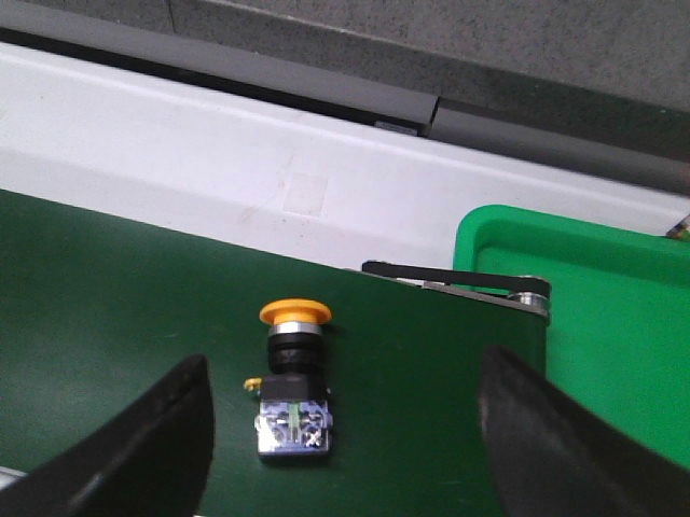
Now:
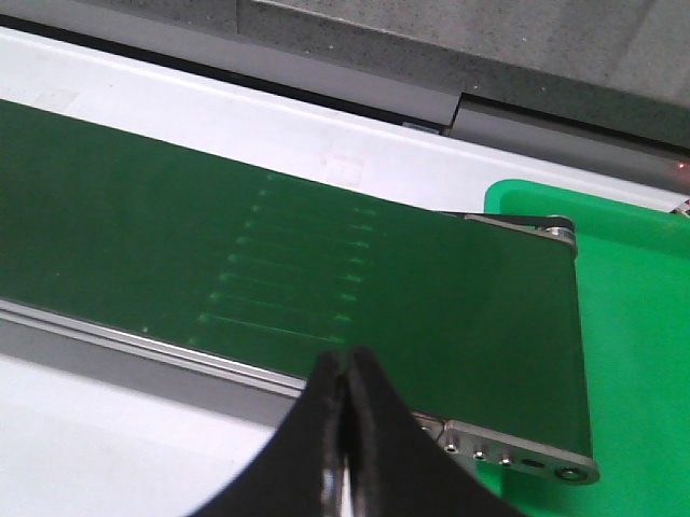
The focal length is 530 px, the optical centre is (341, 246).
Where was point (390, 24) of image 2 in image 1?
[351, 19]
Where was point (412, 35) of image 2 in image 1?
[376, 33]
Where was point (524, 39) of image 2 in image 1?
[513, 27]
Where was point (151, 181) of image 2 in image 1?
[60, 263]
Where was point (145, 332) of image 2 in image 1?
hidden
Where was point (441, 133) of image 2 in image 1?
[419, 132]
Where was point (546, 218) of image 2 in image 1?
[519, 278]
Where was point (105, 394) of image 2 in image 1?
hidden
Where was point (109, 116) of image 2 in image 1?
[39, 139]
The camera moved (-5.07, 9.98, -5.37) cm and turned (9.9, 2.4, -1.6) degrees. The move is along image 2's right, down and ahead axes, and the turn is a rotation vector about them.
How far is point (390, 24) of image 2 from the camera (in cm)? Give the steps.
Same point in image 1: (351, 19)
Lens distortion: small
Without the rotation = (351, 19) rotated by (-9.9, -2.4, 1.6) degrees = (334, 121)
Parallax in y = 121 - 24 = 97 px
Pixels from centre = 121 - 246 = -125 px
Depth = (focal length * move down - pixels from centre * move ahead) / parallax = (530 * 9.98 - (-125) * (-5.37)) / 97 = (5289.4 - 671.25) / 97 = 4618.15 / 97 = 47.6 cm
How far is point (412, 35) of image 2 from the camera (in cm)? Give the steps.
Same point in image 1: (376, 33)
Lens distortion: small
Without the rotation = (376, 33) rotated by (-9.9, -2.4, 1.6) degrees = (357, 134)
Parallax in y = 134 - 35 = 99 px
Pixels from centre = 134 - 246 = -112 px
Depth = (focal length * move down - pixels from centre * move ahead) / parallax = (530 * 9.98 - (-112) * (-5.37)) / 99 = (5289.4 - 601.44) / 99 = 4687.96 / 99 = 47.4 cm
